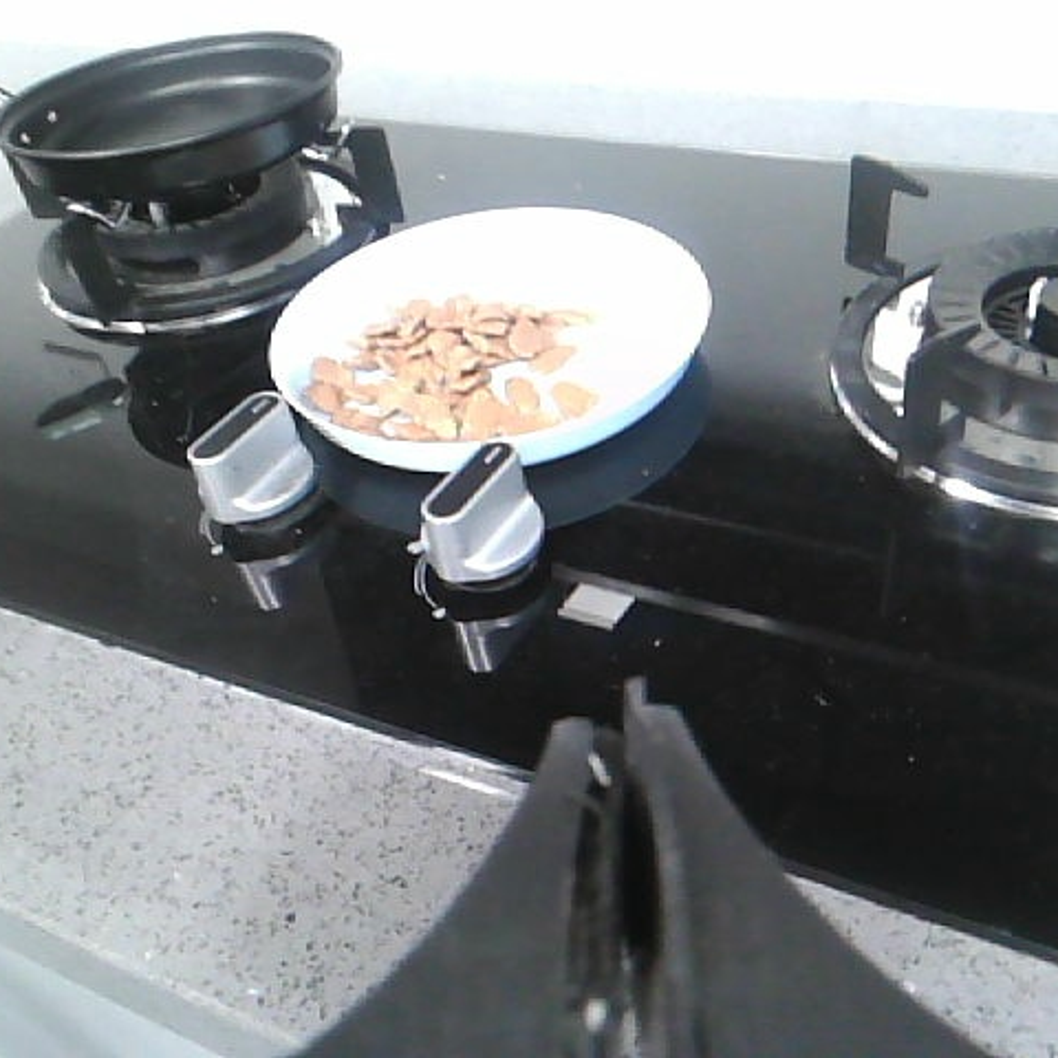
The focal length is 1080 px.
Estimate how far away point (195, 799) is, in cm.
32.0
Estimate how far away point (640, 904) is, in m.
0.086
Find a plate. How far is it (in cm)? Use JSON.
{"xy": [602, 265], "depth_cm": 50.6}
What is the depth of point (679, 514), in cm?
38.9
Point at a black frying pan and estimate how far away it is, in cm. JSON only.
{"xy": [148, 122], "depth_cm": 57.3}
